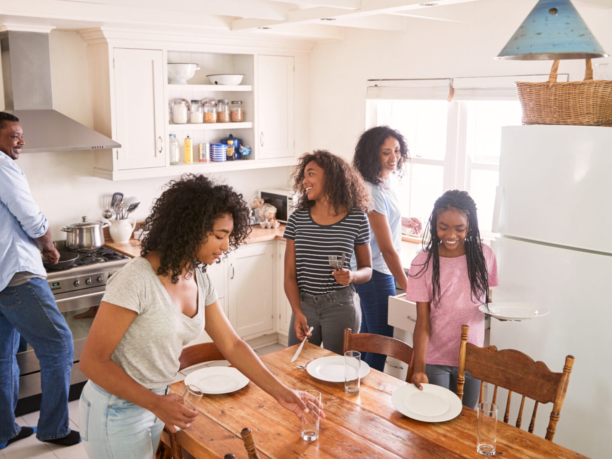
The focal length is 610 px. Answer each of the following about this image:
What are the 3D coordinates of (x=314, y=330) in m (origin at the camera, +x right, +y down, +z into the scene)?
(0.04, 0.45, 2.71)

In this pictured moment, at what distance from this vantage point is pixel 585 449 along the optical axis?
8.78 feet

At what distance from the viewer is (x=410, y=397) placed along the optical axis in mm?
2038

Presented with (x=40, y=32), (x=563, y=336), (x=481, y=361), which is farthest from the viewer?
(x=40, y=32)

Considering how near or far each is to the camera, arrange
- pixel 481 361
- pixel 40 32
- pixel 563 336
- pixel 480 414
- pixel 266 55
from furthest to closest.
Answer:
pixel 266 55
pixel 40 32
pixel 563 336
pixel 481 361
pixel 480 414

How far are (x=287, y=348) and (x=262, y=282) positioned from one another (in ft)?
6.41

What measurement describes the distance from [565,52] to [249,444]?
5.20ft

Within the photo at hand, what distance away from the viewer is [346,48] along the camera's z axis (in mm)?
4372

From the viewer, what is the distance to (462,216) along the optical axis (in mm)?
2348

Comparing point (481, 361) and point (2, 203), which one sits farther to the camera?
point (2, 203)

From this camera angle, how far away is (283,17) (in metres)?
3.37

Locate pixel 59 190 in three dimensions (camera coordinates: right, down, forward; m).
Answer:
(-1.61, -0.25, 3.90)

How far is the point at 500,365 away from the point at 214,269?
2.33 metres

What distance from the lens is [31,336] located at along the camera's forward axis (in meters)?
3.06

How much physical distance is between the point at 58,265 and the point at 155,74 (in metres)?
1.36

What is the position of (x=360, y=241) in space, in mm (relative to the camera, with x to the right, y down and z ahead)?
(246, 52, 2732)

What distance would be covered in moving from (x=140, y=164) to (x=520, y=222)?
7.85ft

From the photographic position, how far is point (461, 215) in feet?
7.70

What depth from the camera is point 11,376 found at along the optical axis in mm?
3147

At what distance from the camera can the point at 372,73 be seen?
4.21m

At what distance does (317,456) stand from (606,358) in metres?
1.50

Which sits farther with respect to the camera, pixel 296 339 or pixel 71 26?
pixel 71 26

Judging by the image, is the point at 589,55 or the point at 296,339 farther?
the point at 296,339
